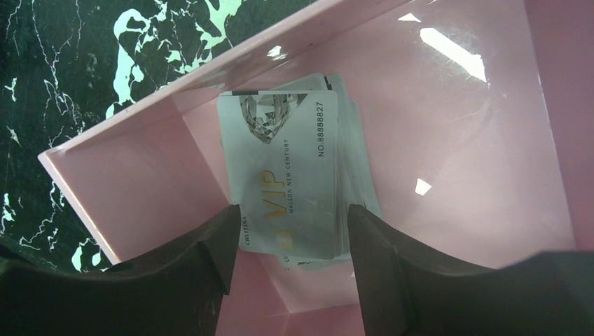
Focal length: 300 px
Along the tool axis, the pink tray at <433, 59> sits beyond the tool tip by 1.4 inches.
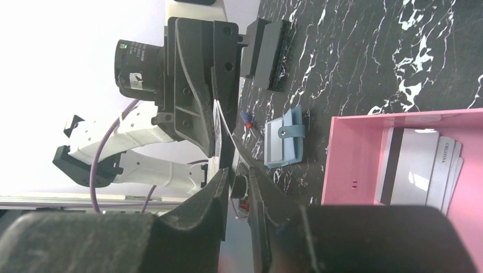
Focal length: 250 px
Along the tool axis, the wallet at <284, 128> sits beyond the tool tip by 8.4 inches.
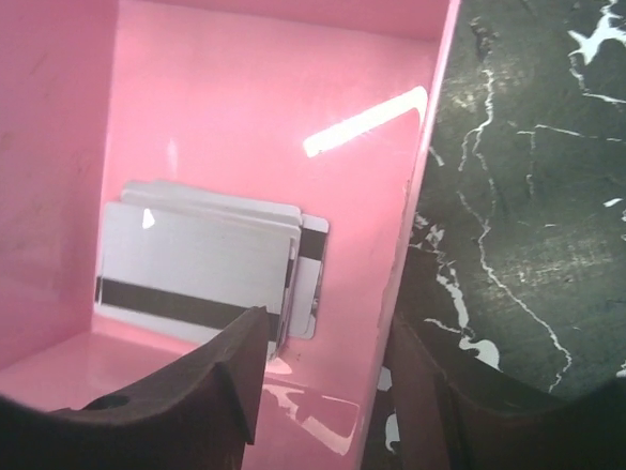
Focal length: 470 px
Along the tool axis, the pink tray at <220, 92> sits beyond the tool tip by 4.2 inches.
